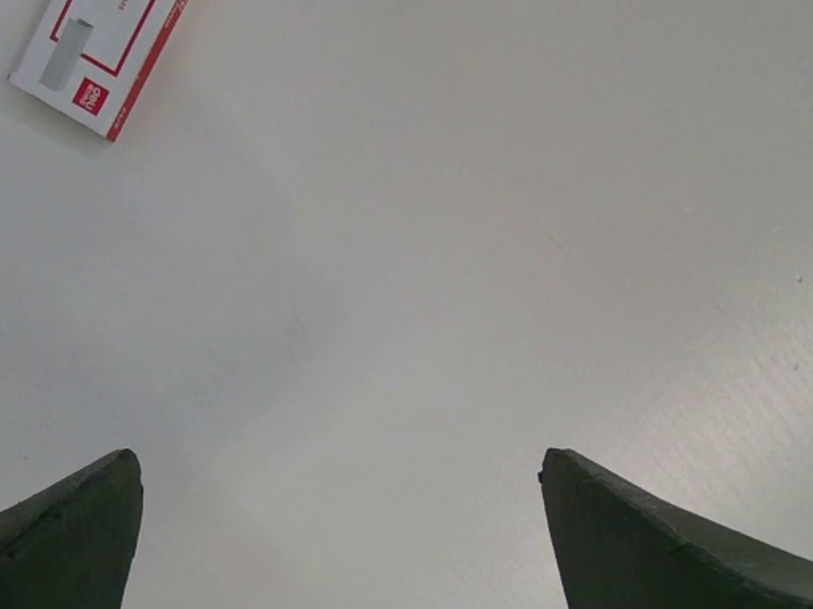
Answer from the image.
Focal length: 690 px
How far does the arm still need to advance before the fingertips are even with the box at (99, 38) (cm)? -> Around 16.5 centimetres
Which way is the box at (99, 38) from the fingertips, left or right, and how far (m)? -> 0.085 metres left
